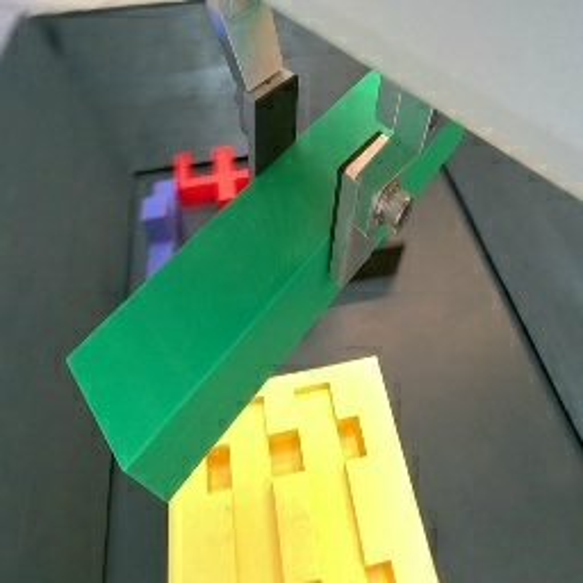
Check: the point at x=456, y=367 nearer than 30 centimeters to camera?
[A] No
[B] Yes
A
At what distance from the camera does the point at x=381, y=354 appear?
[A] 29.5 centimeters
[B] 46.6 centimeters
B
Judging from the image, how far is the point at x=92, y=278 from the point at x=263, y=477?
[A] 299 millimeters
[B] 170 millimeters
A
